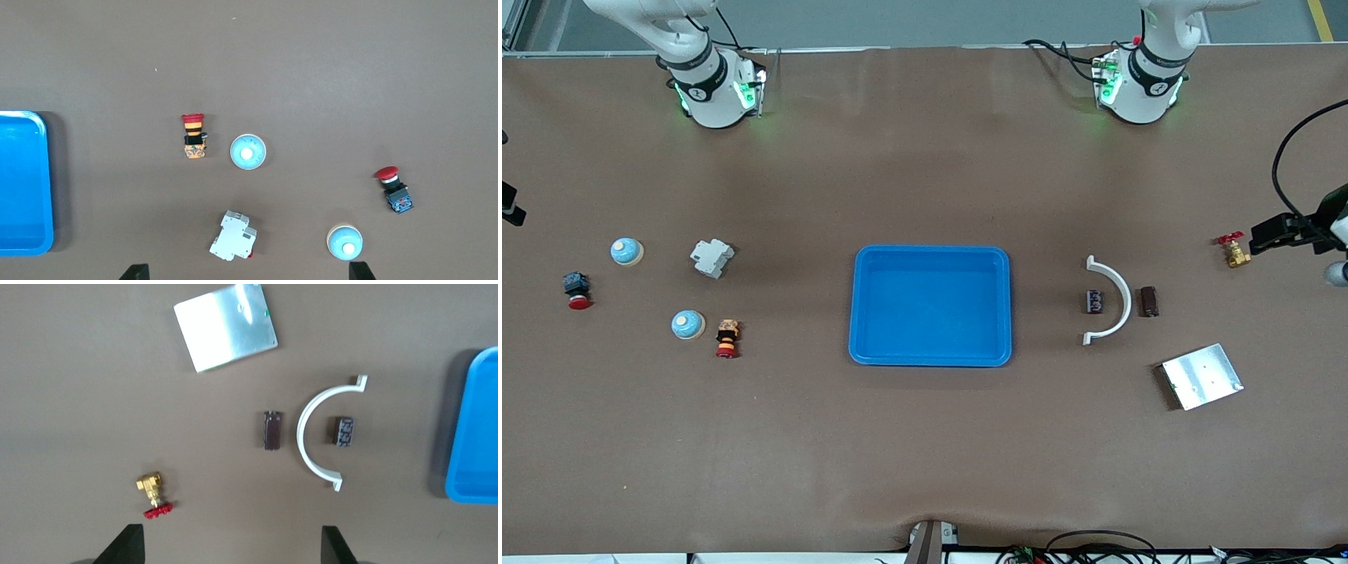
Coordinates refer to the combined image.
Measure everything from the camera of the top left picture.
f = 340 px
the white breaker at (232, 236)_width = 63 mm
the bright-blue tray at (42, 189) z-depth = 599 mm
